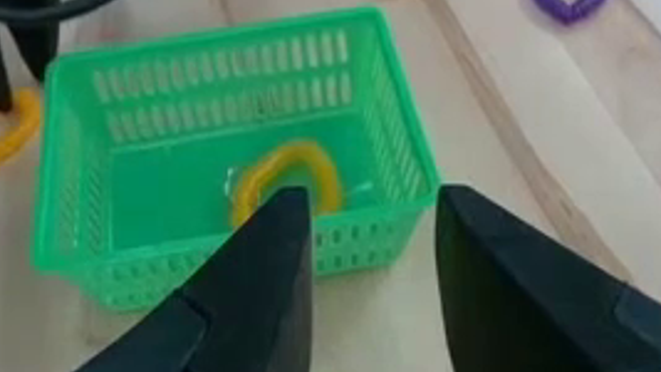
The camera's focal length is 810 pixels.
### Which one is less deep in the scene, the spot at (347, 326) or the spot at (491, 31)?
The spot at (347, 326).

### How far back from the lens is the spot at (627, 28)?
About 0.43m.

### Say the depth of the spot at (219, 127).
About 0.39m.

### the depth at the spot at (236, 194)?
About 0.36m.

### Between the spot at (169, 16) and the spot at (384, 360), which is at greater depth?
The spot at (169, 16).

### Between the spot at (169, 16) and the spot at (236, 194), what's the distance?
About 0.14m.

